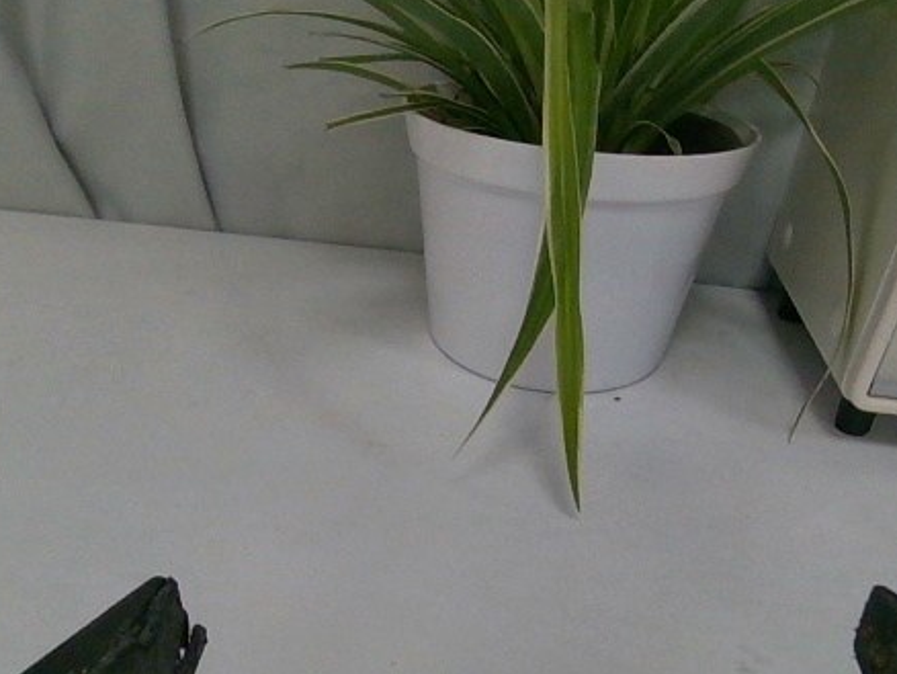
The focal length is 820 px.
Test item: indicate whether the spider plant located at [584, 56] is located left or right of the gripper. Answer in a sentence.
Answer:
Relative to my fingers, the spider plant located at [584, 56] is on my right.
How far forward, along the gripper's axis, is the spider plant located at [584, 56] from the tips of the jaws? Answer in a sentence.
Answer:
For the fingertips to be even with the spider plant located at [584, 56], the arm must advance 271 millimetres.
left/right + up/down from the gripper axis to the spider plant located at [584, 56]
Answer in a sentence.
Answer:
In the end effector's frame, pointing the fingers straight at the spider plant located at [584, 56] calls for a shift of 48 millimetres to the right and 44 millimetres up.
